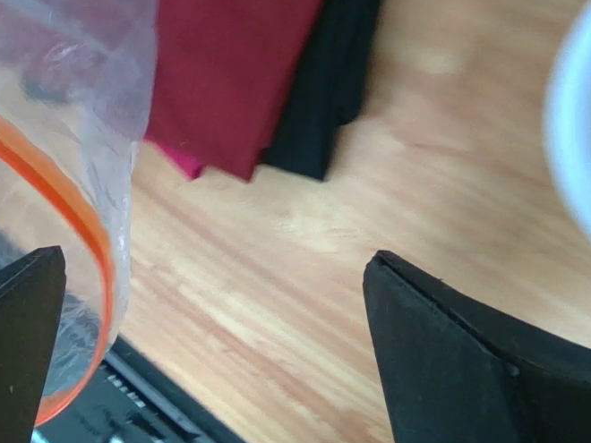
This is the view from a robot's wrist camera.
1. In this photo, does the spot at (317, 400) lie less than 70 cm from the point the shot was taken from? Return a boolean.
True
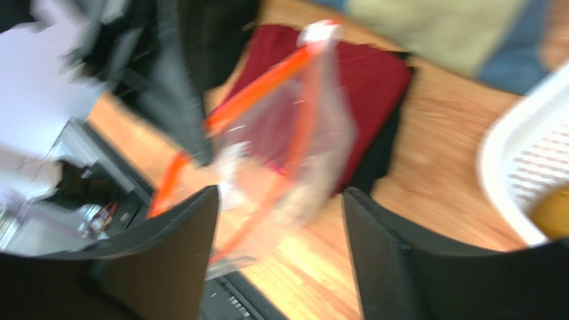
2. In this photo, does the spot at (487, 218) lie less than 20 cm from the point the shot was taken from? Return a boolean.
False
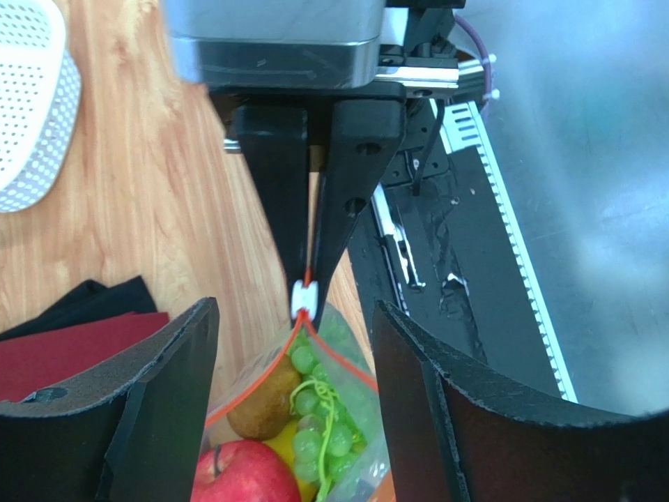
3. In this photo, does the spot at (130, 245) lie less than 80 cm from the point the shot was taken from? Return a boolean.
True
